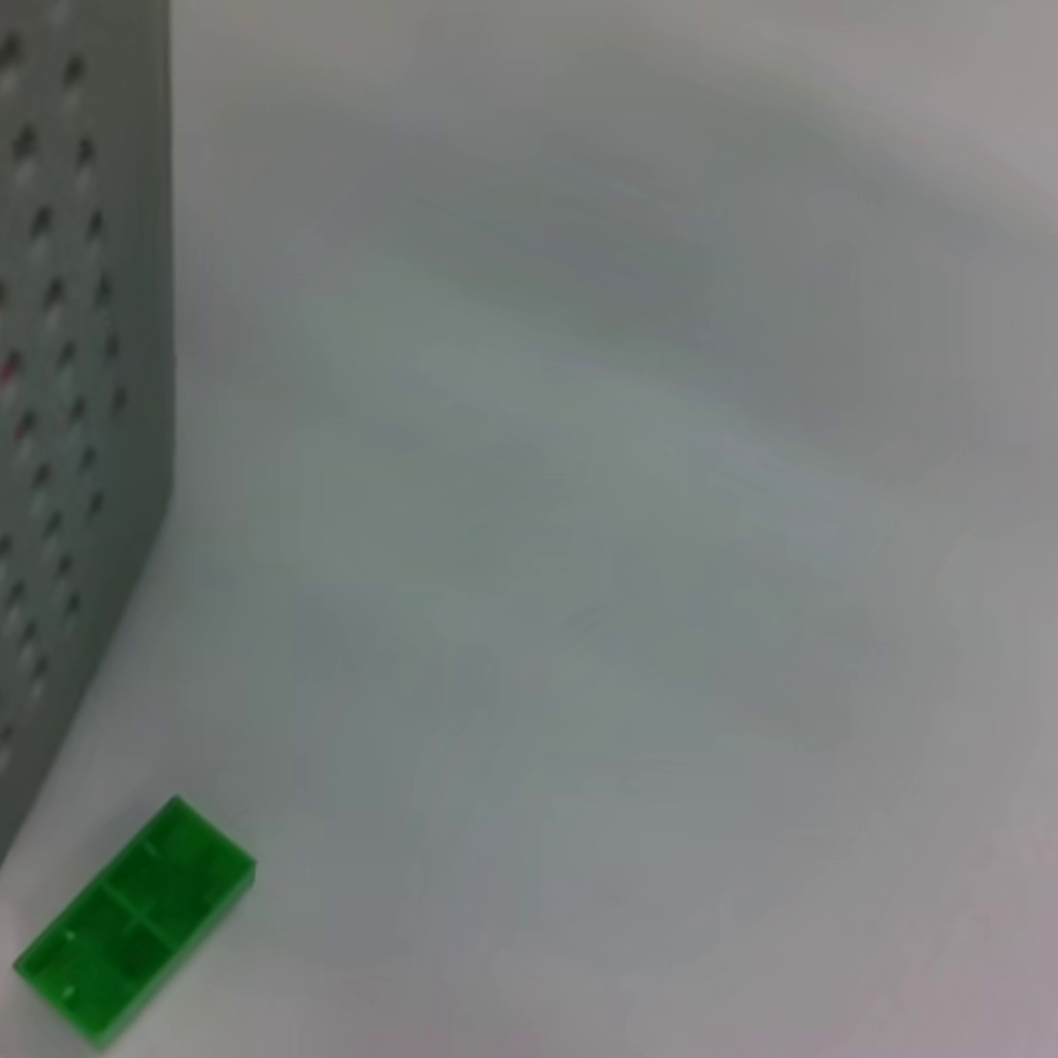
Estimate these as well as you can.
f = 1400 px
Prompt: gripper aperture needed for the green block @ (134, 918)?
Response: 0.7 inches

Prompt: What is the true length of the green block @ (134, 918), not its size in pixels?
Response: 1.2 inches

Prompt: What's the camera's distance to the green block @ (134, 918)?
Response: 7.6 inches

